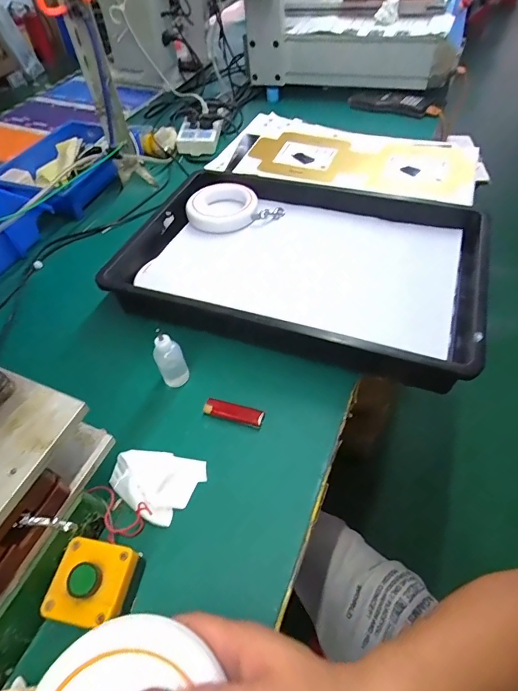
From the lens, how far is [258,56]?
3.544 feet

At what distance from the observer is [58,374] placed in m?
0.640

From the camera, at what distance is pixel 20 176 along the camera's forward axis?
83.2 centimetres

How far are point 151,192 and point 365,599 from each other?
2.869ft

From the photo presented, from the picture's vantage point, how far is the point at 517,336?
159.9cm

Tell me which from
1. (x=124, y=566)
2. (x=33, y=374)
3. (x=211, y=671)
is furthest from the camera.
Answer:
(x=33, y=374)

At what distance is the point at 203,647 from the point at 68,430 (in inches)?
8.13

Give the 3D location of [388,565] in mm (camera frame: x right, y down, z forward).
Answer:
(197, 334, 602)

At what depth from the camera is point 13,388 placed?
385 mm

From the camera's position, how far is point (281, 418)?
1.735 feet

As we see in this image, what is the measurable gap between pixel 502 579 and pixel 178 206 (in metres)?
0.711

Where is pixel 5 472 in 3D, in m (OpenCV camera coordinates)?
(-0.216, 0.108, 0.339)

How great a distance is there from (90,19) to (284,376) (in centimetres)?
66.6

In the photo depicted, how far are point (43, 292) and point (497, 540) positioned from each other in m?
1.518

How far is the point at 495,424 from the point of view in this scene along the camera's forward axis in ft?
4.387

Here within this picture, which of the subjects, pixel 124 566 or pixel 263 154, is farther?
pixel 263 154

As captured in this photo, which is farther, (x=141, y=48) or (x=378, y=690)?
(x=141, y=48)

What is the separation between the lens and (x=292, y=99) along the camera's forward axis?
1.160 meters

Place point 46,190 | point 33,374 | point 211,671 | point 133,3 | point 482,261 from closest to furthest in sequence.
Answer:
point 211,671 → point 482,261 → point 33,374 → point 46,190 → point 133,3

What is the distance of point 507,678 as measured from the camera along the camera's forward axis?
303 mm

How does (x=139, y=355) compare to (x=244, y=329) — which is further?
(x=139, y=355)

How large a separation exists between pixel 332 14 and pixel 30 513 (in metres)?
1.289

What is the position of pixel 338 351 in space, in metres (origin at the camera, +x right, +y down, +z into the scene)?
(0.103, 0.008, 0.516)
